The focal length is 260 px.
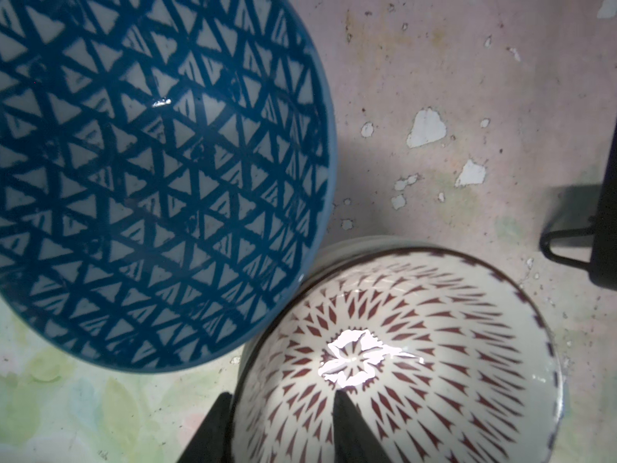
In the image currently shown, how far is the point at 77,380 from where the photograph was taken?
0.482 feet

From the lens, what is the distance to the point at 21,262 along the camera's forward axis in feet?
0.25

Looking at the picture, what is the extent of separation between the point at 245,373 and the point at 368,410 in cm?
8.4

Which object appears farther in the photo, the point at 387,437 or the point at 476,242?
the point at 476,242

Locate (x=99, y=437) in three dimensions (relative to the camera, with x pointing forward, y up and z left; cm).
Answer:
(15.3, -13.0, 14.2)

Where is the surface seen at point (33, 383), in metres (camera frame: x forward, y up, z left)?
(0.144, -0.091, 0.178)

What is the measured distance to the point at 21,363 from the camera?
0.14m

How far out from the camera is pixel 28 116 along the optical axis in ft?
0.27

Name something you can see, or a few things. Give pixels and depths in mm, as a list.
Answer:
- blue-and-white bowl [140,181]: 113 mm
- reddish-brown patterned bowl [420,361]: 124 mm

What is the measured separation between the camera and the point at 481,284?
9.1 centimetres

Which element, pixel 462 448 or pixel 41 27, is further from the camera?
pixel 462 448

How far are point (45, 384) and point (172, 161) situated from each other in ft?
0.54

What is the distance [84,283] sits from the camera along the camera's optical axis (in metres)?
0.09

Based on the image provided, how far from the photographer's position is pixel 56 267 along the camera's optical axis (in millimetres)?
84

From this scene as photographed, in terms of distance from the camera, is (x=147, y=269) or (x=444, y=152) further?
(x=444, y=152)

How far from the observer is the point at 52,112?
0.289 ft

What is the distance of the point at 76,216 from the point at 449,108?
184mm

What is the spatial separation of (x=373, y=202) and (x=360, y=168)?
0.064 feet
